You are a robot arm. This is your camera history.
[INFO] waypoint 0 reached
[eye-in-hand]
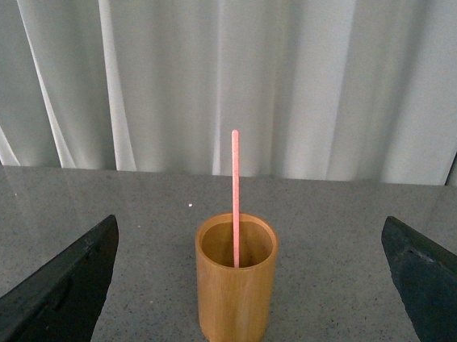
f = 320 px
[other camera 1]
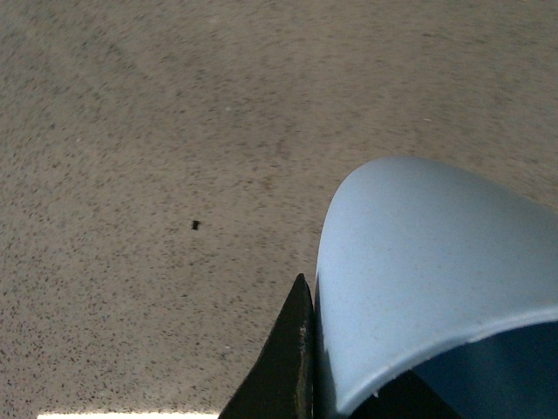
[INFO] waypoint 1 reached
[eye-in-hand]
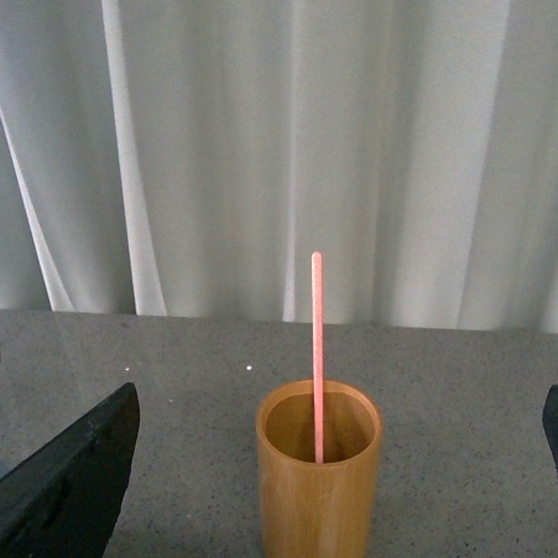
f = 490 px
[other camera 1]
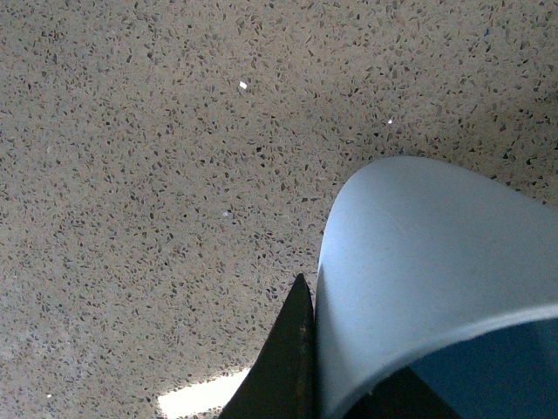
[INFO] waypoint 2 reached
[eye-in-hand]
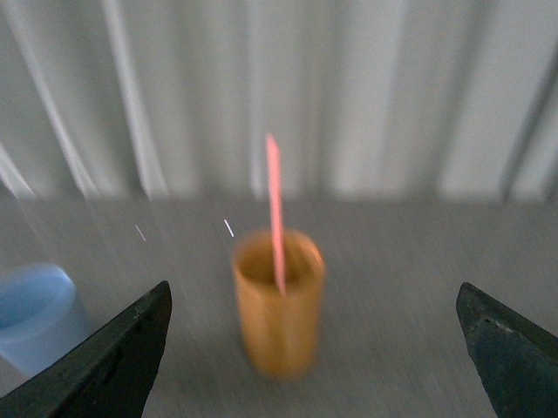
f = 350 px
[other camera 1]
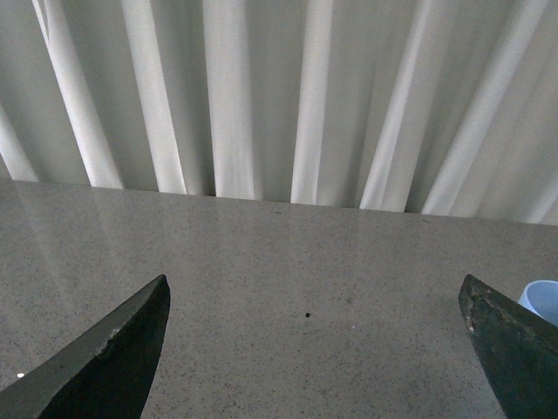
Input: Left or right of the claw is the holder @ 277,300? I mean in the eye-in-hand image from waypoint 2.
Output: left
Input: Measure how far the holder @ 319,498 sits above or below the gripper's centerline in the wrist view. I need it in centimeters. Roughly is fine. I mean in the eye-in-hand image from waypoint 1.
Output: 19 down
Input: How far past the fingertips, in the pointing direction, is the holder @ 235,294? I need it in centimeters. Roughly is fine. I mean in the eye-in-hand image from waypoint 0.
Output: 12
